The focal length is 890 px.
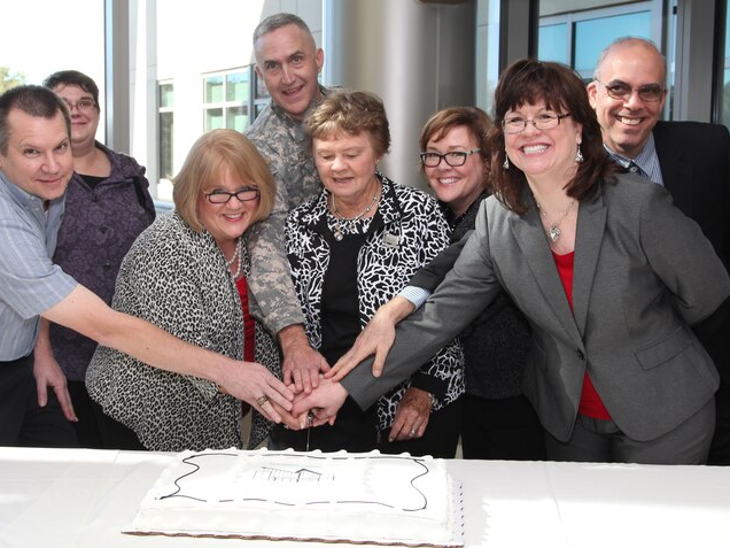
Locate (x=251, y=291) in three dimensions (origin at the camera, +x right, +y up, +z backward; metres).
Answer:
(-0.29, -0.04, -2.30)

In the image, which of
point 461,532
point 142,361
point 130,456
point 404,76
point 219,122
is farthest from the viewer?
point 219,122

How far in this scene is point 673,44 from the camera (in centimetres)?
385

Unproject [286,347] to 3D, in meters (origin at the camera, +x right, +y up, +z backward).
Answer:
(-0.20, -0.19, -2.28)

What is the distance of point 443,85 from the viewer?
3.60 m

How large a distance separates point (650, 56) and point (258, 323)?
1288 mm

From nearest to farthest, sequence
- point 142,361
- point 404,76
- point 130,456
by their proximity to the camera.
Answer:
point 130,456
point 142,361
point 404,76

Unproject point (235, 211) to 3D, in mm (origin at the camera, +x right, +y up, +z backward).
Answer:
(-332, 160, -2277)

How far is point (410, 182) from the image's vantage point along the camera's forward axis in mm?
3623

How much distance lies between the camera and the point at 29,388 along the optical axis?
7.95 ft

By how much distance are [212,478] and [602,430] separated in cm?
95

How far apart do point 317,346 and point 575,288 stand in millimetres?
740

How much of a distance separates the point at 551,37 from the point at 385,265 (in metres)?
2.38

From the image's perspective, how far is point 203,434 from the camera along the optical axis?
2337mm

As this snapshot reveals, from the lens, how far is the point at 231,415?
2370mm

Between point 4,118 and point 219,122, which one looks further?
point 219,122

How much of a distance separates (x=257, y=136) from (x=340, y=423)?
3.01 ft

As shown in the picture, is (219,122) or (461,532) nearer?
(461,532)

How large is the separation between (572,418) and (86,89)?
1.92 metres

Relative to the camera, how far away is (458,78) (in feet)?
11.9

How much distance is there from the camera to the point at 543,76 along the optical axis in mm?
1982

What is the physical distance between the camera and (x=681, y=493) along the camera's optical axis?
5.47ft

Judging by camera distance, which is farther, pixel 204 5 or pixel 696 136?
pixel 204 5
